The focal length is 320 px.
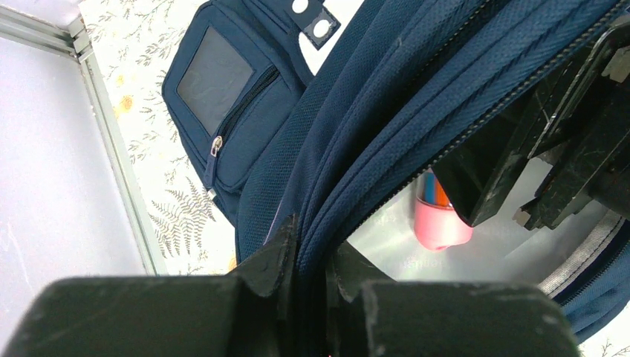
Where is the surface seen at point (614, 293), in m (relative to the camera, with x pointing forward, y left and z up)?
(0.200, -0.188, -0.070)

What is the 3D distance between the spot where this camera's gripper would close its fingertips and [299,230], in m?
0.04

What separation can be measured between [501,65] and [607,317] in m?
0.25

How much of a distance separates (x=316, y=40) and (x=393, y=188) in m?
0.21

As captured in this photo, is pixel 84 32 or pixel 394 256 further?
pixel 84 32

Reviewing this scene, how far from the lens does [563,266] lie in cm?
21.0

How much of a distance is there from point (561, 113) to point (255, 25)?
9.98 inches

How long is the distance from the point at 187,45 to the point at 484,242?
1.117ft

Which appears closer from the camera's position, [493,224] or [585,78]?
[585,78]

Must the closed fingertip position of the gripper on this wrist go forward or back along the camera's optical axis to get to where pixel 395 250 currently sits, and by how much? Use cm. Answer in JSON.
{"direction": "forward", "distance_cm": 11.6}

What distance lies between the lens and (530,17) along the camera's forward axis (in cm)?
6.3

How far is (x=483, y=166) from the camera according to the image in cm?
16.0

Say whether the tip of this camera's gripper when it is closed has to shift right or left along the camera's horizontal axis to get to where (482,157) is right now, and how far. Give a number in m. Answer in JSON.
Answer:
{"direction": "right", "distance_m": 0.085}

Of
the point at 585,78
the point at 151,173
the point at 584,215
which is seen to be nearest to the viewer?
the point at 585,78

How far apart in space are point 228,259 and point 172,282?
0.41 meters

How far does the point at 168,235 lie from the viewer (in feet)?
1.48

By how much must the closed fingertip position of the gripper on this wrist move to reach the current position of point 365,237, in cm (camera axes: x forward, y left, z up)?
(12.1, -4.3, -2.8)

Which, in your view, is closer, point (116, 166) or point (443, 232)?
point (443, 232)

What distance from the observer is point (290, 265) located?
3.38 inches

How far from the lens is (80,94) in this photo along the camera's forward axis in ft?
1.77

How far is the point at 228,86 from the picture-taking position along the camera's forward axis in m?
0.31

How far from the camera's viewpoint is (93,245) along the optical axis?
1.540 feet

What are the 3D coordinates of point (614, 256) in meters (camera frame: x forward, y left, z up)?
(0.186, -0.176, -0.044)

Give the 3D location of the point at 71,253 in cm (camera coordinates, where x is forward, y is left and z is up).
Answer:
(43.8, 34.0, -9.9)

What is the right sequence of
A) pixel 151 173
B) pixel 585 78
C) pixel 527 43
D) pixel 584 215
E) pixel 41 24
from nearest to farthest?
pixel 527 43
pixel 585 78
pixel 584 215
pixel 151 173
pixel 41 24

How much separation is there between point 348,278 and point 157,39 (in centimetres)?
49.1

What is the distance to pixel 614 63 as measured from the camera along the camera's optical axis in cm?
10.7
